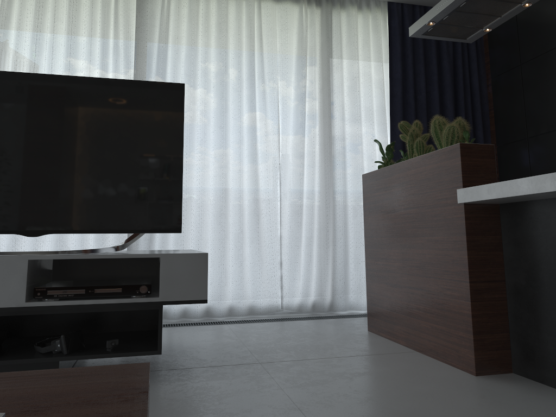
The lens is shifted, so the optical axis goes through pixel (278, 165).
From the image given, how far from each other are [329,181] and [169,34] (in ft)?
5.51

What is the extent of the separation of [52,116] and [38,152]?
168mm

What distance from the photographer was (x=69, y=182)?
2081mm

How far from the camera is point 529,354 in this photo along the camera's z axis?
1899mm

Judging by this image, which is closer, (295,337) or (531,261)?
(531,261)

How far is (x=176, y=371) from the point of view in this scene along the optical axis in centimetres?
206

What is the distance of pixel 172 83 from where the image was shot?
2.26m

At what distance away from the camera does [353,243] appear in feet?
12.4

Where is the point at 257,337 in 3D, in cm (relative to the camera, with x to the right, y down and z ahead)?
(-12, 99, 276)

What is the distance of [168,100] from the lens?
224 centimetres

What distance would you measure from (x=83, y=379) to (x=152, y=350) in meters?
1.21

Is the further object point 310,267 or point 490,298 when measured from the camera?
point 310,267

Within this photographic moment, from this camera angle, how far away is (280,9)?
12.9 ft

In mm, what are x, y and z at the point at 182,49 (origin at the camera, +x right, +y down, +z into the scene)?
(-737, -897, 3709)

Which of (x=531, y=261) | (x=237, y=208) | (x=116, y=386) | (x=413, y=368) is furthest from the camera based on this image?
(x=237, y=208)

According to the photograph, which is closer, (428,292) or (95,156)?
(95,156)

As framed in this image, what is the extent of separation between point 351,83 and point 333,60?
246mm

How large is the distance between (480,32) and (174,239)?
8.07 feet

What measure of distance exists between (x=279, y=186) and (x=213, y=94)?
88 cm

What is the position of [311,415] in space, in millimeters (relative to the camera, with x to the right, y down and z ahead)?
(106, 795, 1526)

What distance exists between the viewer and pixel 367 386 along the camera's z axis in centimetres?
182

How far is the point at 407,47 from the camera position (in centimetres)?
408

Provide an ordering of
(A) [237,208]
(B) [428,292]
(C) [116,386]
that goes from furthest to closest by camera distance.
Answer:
(A) [237,208] > (B) [428,292] > (C) [116,386]
